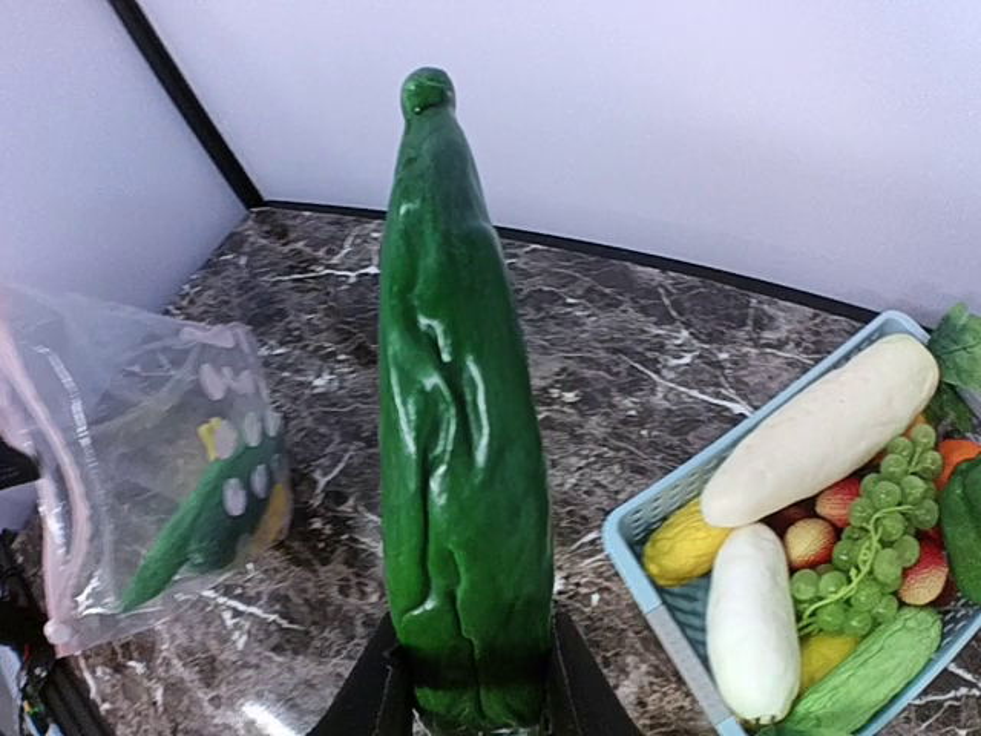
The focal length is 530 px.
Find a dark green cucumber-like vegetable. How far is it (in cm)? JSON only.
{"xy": [465, 491], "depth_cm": 6.7}
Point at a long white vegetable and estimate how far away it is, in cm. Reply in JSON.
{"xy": [833, 428], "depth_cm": 27.0}
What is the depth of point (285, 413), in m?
0.54
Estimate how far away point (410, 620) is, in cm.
7.2
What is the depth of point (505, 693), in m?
0.07
